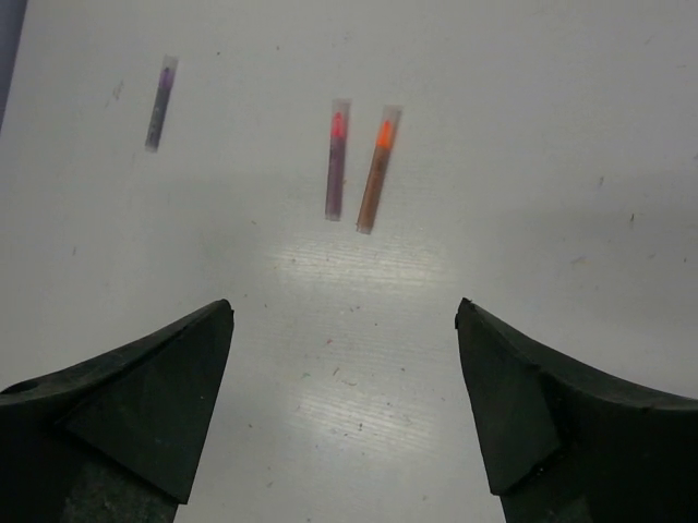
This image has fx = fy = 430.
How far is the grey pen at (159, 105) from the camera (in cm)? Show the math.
True size ~ 11.9 cm
Edges: (150, 149), (171, 56)
Size in the image = sqrt((171 - 150)**2 + (149 - 56)**2) = 95 px
Depth = focal length * true size / size in the image = 430 * 11.9 / 95 = 53.9 cm
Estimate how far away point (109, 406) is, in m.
0.08
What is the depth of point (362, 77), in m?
0.42
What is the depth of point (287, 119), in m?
0.45
